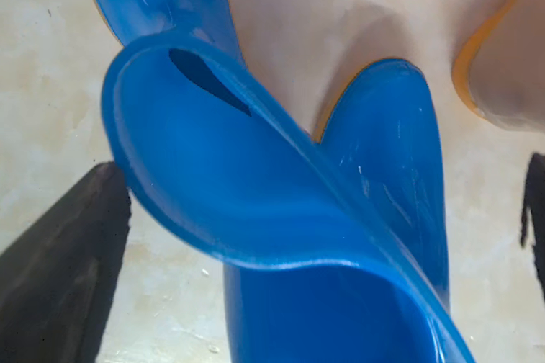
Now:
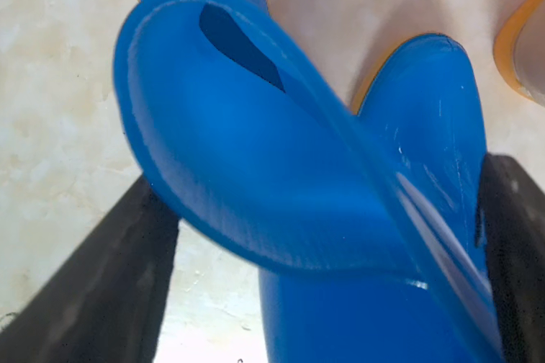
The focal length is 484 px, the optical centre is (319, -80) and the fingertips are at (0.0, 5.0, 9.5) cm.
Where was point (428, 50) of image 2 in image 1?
[388, 73]
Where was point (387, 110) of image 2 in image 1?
[350, 132]
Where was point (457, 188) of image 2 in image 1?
[413, 205]
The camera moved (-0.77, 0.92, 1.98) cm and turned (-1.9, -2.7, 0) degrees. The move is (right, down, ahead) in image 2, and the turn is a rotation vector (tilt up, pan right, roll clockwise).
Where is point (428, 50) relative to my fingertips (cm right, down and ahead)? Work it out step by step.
In image 1: (388, 73)
Lens distortion: small
Without the rotation = (388, 73) rotated by (1.9, 2.7, 0) degrees = (411, 57)
Parallax in x = 411 - 428 = -17 px
Pixels from centre = 411 - 319 = 92 px
Depth = (focal length · move right - pixels from centre · move ahead) / parallax = (484 · (-0.77) - 92 · 1.98) / (-17) = (-372.68 - 182.16) / (-17) = -554.84 / (-17) = 32.6 cm
Right of the camera ≈ 7.3 cm
Down from the camera ≈ 8.2 cm
Offset = (right, down, depth) - fingertips = (7.3, 8.2, 32.6) - (0.0, 5.0, 9.5) = (7.3, 3.2, 23.1) cm
Between the fingers? no
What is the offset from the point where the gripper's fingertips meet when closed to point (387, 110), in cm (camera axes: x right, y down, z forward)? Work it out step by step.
In image 1: (350, 132)
Lens distortion: small
Without the rotation = (350, 132) rotated by (1.9, 2.7, 0) degrees = (372, 114)
Parallax in x = 372 - 387 = -15 px
Pixels from centre = 372 - 319 = 53 px
Depth = (focal length · move right - pixels from centre · move ahead) / parallax = (484 · (-0.77) - 53 · 1.98) / (-15) = (-372.68 - 104.94) / (-15) = -477.62 / (-15) = 31.8 cm
Right of the camera ≈ 4.5 cm
Down from the camera ≈ 11.8 cm
Offset = (right, down, depth) - fingertips = (4.5, 11.8, 31.8) - (0.0, 5.0, 9.5) = (4.5, 6.8, 22.3) cm
Between the fingers? no
